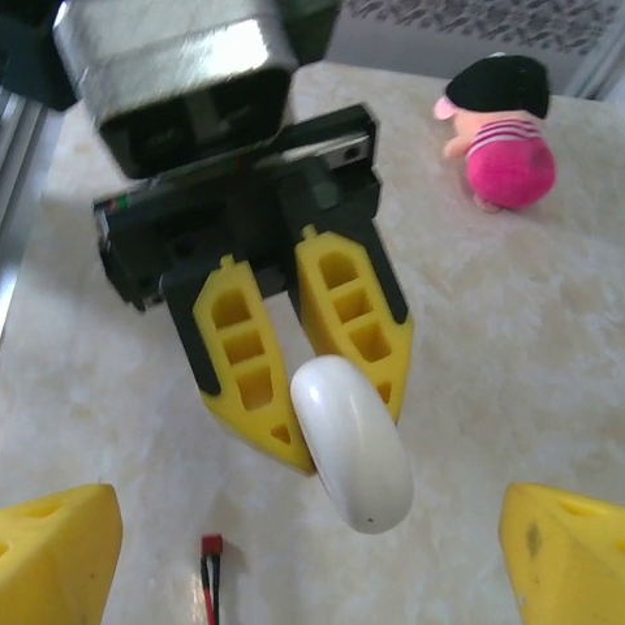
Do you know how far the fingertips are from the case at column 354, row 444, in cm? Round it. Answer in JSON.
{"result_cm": 3}
